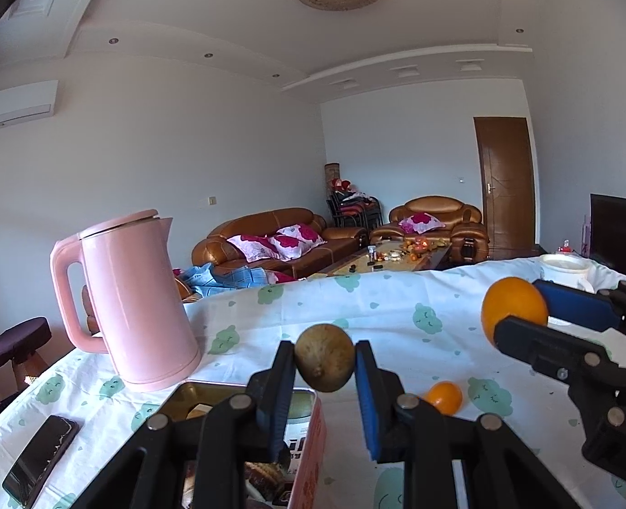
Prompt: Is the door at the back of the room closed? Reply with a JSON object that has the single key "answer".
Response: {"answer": "yes"}

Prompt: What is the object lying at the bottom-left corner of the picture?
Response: A black smartphone

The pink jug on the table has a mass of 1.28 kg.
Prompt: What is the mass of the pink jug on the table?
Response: The pink jug has a mass of 1.28 kg.

Prompt: Camera-to-spot at pixel (246, 300) range?
Response: 0.45 m

Prompt: From where this photo was taken, how far away is the spot at pixel (471, 186)?
Response: 3.64 m

Prompt: Who's closer to the camera, the spot at pixel (261, 215) or the brown fruit at (324, 363)?
Response: The brown fruit at (324, 363)

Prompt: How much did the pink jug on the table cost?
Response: Can't tell from the photo

